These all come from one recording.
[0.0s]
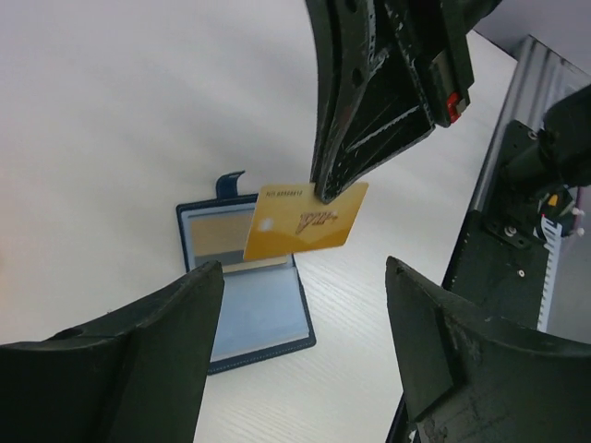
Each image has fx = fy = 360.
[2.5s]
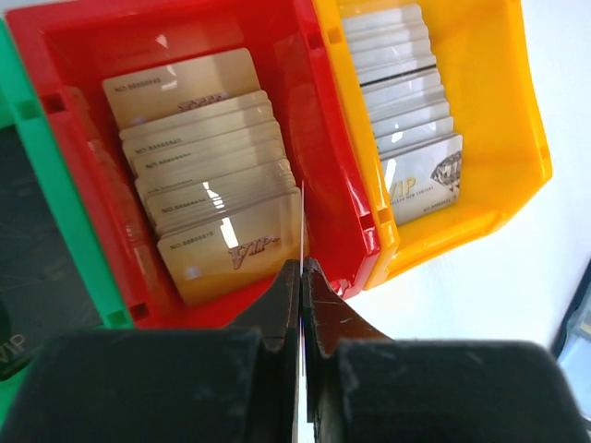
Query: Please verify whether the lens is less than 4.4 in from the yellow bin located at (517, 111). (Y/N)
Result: N
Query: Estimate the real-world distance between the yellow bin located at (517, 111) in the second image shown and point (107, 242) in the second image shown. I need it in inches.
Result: 9.1
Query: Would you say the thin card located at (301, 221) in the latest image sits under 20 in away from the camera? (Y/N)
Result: Y
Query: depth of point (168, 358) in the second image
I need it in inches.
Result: 1.3
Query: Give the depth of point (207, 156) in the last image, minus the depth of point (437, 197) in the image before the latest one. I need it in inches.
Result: -9.2
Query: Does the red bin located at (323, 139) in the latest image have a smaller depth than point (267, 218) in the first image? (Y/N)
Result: Y
